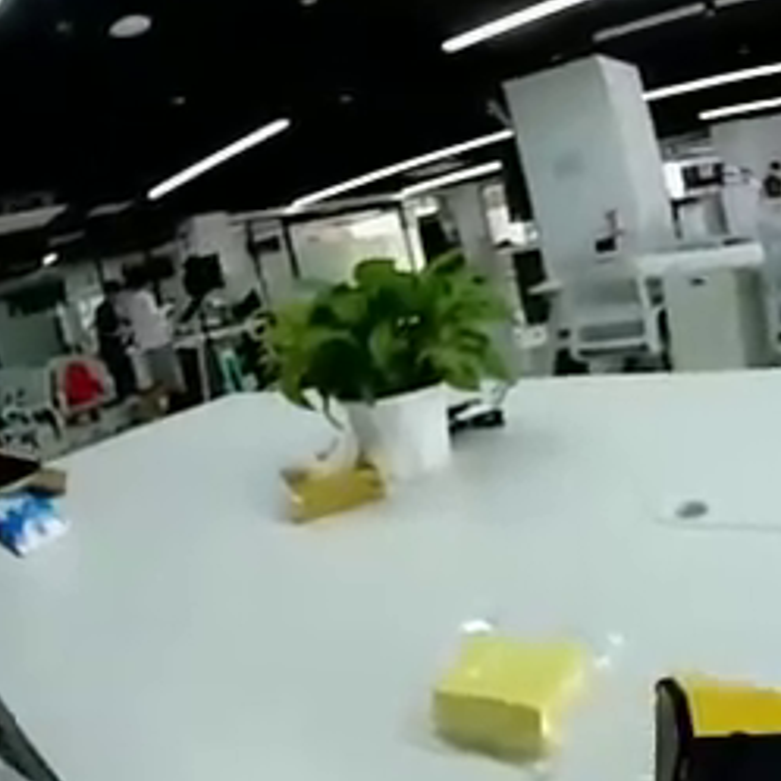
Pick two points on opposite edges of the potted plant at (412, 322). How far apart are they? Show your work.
True span: about 28.4 cm
Edges: (342, 409), (463, 261)
Span in the image = sqrt((463 - 342)^2 + (409 - 261)^2) = 191 px
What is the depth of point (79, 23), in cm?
310.7
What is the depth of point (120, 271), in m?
6.130
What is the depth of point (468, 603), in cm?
58.8
